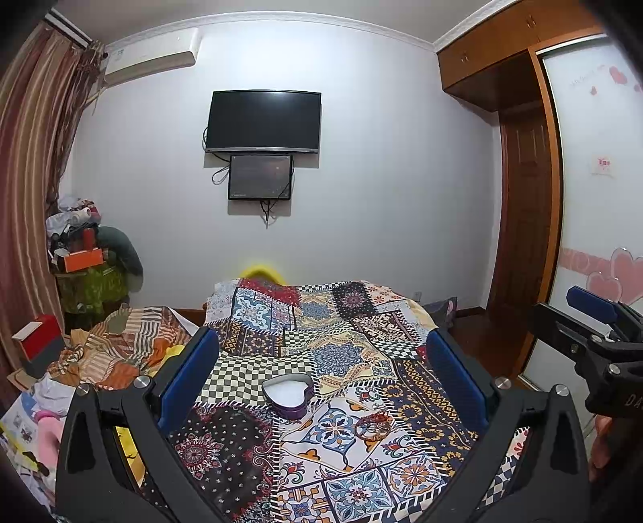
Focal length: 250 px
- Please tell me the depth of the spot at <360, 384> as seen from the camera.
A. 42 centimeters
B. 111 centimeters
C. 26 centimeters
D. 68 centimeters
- A
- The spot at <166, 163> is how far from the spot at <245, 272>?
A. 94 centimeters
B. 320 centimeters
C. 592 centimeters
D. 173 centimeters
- A
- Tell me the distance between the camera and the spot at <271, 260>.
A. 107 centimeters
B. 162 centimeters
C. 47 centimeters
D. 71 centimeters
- B
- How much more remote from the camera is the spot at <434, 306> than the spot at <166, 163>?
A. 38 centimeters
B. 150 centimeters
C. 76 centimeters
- A
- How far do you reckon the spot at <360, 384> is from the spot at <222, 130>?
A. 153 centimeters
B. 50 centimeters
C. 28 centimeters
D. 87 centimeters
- A
